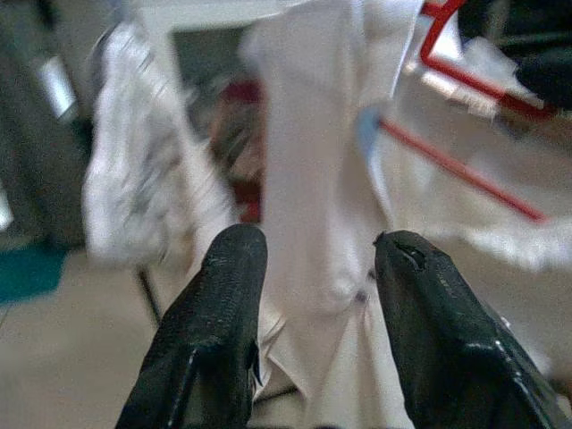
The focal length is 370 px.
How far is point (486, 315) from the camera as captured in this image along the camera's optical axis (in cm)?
6.2

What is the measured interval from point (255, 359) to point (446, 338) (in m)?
0.041

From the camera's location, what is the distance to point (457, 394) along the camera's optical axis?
0.060 metres

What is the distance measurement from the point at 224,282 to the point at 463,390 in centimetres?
4.5

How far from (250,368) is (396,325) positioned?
33 mm

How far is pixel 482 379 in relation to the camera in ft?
0.186

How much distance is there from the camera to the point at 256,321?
0.075 meters

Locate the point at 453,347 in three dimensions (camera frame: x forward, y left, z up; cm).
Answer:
(5.9, -2.7, -2.2)

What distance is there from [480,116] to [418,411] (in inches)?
8.31

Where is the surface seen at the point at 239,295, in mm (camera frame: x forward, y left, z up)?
(67, 9, -15)

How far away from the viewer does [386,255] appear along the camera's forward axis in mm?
89

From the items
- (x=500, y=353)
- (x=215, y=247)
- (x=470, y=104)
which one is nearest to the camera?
(x=500, y=353)

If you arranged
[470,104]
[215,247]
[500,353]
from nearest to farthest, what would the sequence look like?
[500,353], [215,247], [470,104]

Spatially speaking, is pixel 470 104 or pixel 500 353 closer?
pixel 500 353

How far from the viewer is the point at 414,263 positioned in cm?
7.7

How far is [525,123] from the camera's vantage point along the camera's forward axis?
209 millimetres

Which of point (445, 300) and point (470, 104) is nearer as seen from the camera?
point (445, 300)

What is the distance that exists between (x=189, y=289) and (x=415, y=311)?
0.044m

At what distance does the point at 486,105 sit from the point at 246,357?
223 mm

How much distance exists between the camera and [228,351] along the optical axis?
59 millimetres

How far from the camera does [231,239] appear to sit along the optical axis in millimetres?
84

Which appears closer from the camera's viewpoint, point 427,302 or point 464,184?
point 427,302

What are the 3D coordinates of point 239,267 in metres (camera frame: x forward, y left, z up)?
(0.074, 0.010, -0.011)
